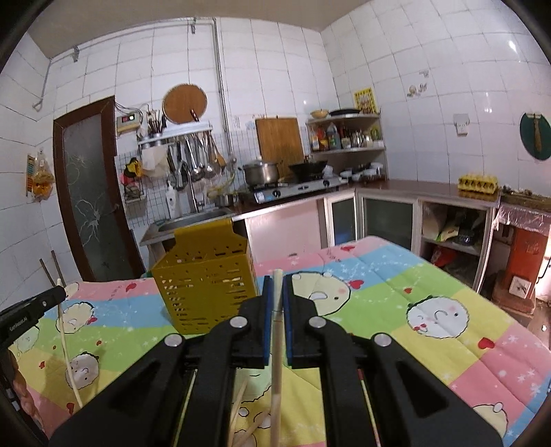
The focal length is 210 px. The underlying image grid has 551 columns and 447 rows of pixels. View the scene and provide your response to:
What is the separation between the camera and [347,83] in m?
1.831

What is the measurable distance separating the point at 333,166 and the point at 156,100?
176.5cm

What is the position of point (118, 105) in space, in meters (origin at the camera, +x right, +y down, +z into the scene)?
(-1.248, -0.957, 1.120)

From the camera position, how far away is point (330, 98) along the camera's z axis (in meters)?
1.994

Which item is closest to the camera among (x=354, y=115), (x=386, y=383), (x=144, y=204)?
(x=386, y=383)

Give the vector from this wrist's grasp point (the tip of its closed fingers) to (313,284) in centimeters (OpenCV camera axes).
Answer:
(6.9, 7.4, 25.9)

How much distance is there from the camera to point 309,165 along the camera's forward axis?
4.960 ft

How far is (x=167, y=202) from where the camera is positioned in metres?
1.427

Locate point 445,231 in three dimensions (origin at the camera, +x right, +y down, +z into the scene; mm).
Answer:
(1080, 34, 1036)

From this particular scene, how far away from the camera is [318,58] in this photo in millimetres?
1840

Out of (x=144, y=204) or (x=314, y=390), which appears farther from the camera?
(x=144, y=204)

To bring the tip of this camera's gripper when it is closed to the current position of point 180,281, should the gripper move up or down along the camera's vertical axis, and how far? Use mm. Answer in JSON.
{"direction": "down", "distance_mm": 44}

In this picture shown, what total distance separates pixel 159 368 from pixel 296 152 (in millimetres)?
1987

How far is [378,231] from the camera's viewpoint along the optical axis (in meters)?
1.464

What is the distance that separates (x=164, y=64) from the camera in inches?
47.32

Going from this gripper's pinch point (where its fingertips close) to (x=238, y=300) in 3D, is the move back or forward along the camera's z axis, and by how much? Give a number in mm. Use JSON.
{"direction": "forward", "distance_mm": 163}

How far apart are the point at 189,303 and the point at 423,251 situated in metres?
1.455

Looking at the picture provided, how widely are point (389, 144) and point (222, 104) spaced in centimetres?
153.6

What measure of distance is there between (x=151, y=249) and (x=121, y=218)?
676 millimetres

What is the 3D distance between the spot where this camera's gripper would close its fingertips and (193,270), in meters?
0.188

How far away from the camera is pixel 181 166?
1391 mm

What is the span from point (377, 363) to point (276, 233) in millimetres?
1299

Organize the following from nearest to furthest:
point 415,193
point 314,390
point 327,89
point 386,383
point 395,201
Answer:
point 386,383, point 314,390, point 415,193, point 395,201, point 327,89

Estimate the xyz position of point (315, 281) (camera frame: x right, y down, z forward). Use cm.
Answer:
(7.5, 10.7, 39.2)

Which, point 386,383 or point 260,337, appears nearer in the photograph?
point 386,383

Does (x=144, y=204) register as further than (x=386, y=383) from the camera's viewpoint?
Yes

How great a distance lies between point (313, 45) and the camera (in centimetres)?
177.6
